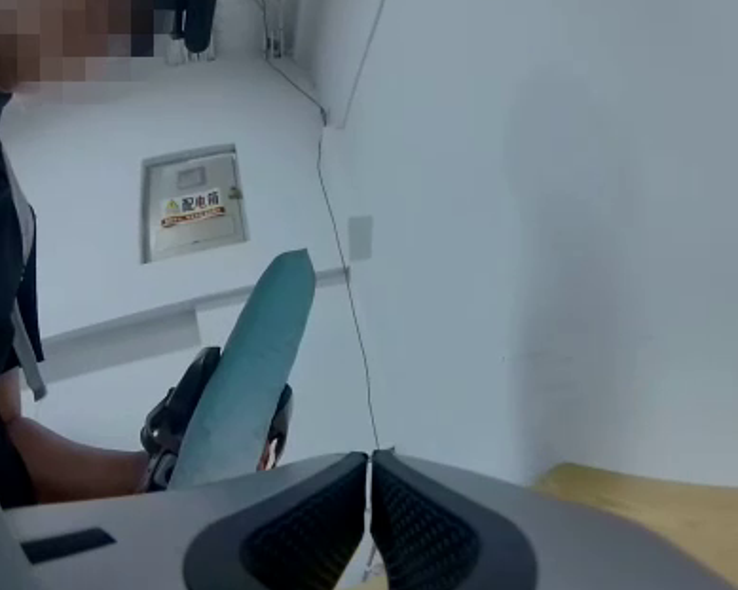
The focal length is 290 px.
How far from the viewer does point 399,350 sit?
105.8cm

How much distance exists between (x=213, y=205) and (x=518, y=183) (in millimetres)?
1204

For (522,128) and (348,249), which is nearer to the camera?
(522,128)

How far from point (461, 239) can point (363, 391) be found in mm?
726

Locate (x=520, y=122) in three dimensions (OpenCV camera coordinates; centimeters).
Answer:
(28.0, -32.8, 46.0)

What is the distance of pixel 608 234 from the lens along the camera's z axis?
362 mm

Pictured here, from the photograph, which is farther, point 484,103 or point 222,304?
point 222,304

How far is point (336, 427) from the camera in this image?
105.5 centimetres

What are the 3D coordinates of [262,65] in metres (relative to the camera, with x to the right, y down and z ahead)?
(-0.635, -1.380, 1.431)

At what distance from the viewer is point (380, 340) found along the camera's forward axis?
1.187 metres

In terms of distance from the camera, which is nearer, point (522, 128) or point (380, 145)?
point (522, 128)

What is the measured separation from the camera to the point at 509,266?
56.3 centimetres

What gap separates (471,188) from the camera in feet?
2.037

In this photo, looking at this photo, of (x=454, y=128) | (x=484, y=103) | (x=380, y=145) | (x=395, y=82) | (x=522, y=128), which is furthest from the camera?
(x=380, y=145)

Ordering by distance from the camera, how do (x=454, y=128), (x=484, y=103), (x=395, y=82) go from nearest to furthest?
(x=484, y=103) < (x=454, y=128) < (x=395, y=82)

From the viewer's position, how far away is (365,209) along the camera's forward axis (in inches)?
44.34

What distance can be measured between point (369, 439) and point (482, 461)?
49.6 centimetres

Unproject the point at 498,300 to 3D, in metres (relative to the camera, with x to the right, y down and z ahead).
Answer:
(0.289, 0.010, 0.610)

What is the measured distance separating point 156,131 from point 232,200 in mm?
613

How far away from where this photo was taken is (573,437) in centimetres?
45.5

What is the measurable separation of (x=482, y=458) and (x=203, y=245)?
129.5 centimetres

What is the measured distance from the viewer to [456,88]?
58.0cm

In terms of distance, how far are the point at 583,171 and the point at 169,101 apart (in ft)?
6.114
